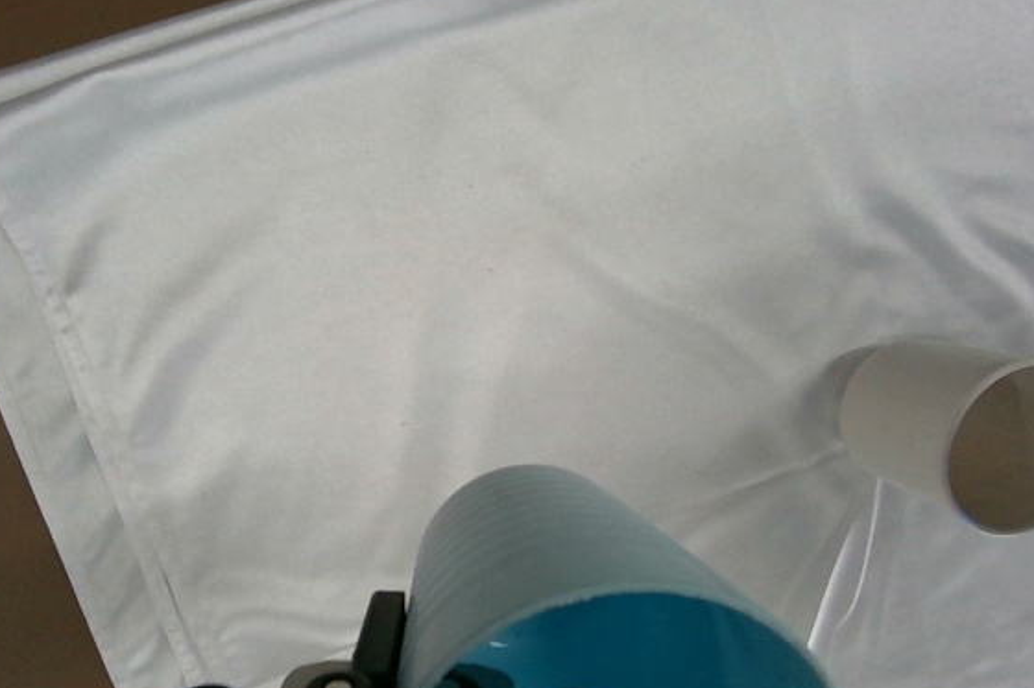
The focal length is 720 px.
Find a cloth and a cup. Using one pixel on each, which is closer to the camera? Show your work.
Cloth: pixel (303, 257), depth ≈ 40.1 cm
Cup: pixel (938, 417), depth ≈ 35.5 cm
Compare the depths: 35.5 < 40.1
Answer: cup
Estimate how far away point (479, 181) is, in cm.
40.5
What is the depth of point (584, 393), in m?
0.43
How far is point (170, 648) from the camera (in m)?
0.43
